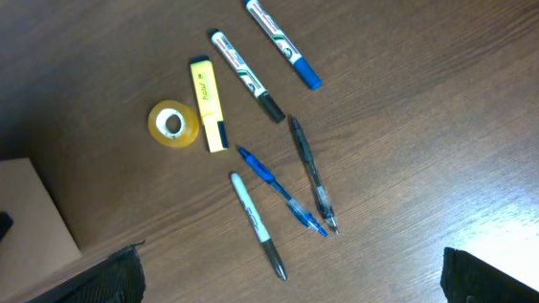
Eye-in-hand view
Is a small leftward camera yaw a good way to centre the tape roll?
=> Yes.
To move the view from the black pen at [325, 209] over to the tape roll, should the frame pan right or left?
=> Left.
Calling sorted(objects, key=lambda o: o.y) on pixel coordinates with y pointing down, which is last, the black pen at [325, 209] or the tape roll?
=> The black pen.
